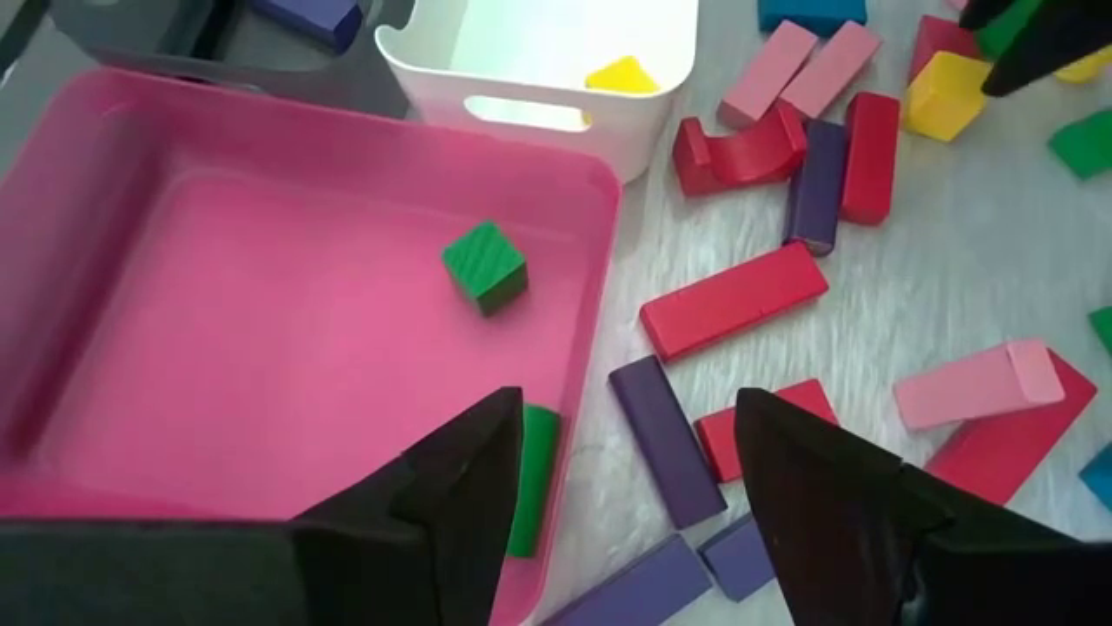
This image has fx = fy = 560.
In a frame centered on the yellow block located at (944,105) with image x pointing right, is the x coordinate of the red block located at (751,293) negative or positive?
negative
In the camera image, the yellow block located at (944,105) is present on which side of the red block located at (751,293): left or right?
right
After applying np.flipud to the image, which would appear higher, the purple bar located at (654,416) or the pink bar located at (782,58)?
the purple bar
